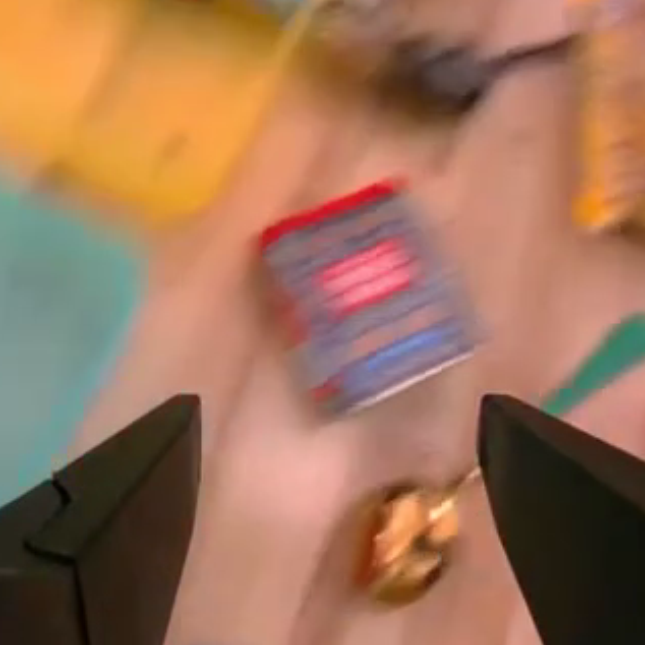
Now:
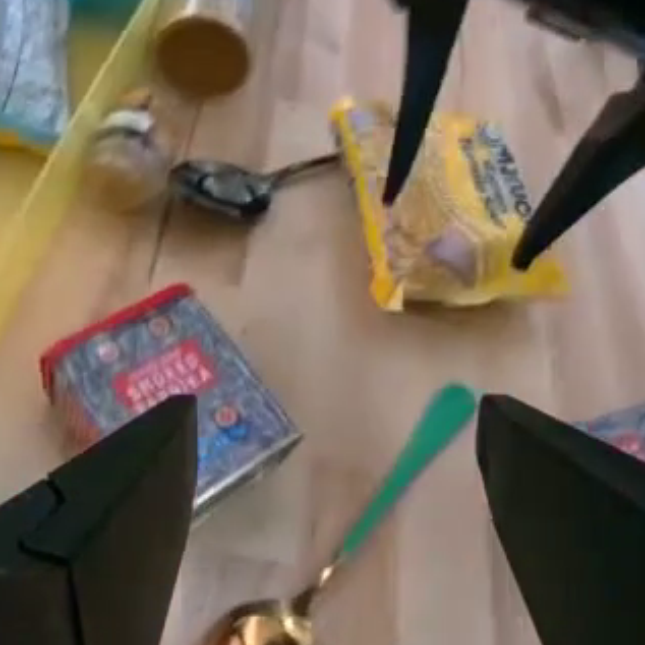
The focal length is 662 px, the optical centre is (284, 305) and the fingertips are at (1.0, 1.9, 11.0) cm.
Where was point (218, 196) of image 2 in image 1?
[435, 83]
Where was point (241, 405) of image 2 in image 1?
[430, 314]
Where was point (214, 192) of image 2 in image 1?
[432, 78]
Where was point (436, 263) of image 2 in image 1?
out of view
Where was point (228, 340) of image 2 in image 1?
[426, 244]
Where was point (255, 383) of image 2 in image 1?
[443, 294]
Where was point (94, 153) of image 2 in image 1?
[318, 28]
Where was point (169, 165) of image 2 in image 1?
[390, 39]
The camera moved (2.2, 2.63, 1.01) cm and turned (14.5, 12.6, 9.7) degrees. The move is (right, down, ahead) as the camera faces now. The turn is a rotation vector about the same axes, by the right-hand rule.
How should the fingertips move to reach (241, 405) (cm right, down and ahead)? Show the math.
In image 1: (430, 314)
Lens distortion: small
Without the rotation = (430, 314) rotated by (-14.5, -12.6, -9.7) degrees = (298, 470)
Disparity in y = 470 − 405 = 65 px
Pixels from centre = 470 − 305 = 165 px
Depth = (focal length × move down − pixels from centre × move ahead) ÷ disparity = (662 × 2.63 − 165 × 1.01) ÷ 65 = (1741.06 − 166.65) ÷ 65 = 1574.41 ÷ 65 = 24.2 cm
Right of the camera = (x − centre x) × depth ÷ focal length = (241 − 284) × 24.2 ÷ 662 = -1.6 cm
Down from the camera = (y − centre y) × depth ÷ focal length = (405 − 305) × 24.2 ÷ 662 = 3.7 cm
From the fingertips = (right, down, depth) − fingertips = (-1.6, 3.7, 24.2) − (1.0, 1.9, 11.0) = (-2.6, 1.8, 13.2) cm
Between the fingers? no
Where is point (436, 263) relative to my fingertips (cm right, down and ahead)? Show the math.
In image 1: out of view, so can't triangulate
Depth by eye ≈ 33.4 cm
Right of the camera = (x − centre x) × depth ÷ focal length = (436 − 284) × 33.4 ÷ 662 = 7.7 cm
Down from the camera = (y − centre y) × depth ÷ focal length = (263 − 305) × 33.4 ÷ 662 = -2.1 cm
From the fingertips = (right, down, depth) − fingertips = (7.7, -2.1, 33.4) − (1.0, 1.9, 11.0) = (6.7, -4.0, 22.4) cm
Between the fingers? no
